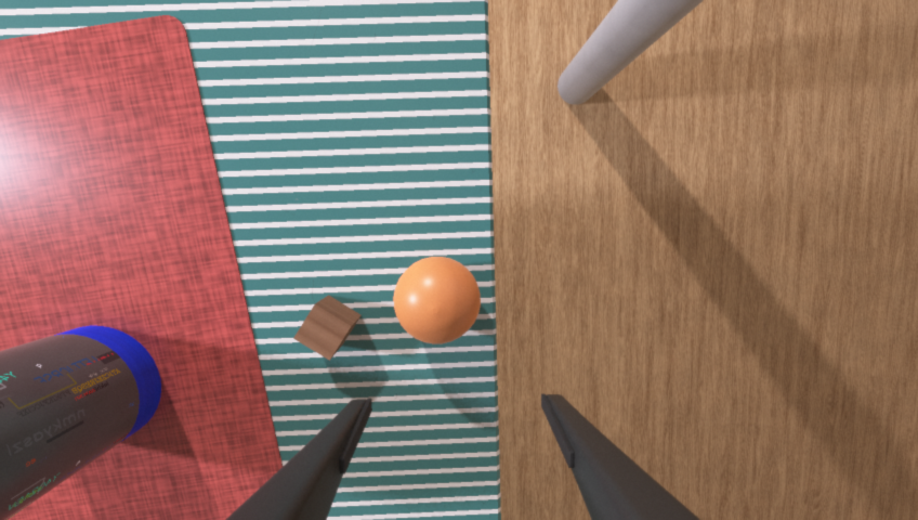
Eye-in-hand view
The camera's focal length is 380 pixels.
**How far left/right must the TCP travel to sit in line with the cube? (Unit: cm) Tell me briefly.**
Approximately 6.4 centimetres left.

**How far must I translate sideways so my jaws align with the ball? (Unit: cm) Tell me briefly.**
Something like 0.9 centimetres left.

**Estimate the distance from the camera to the ball. (Unit: cm) Tell me briefly.**
The depth is 16.5 centimetres.

**For alignment with point (x=30, y=394), would you move the gripper left or right? Tell me briefly.**
Confirmed: left.

**Measure the sideways offset of point (x=61, y=470) from the jaws. (Unit: cm) Tell me briefly.**
My estimate is 16.8 centimetres left.

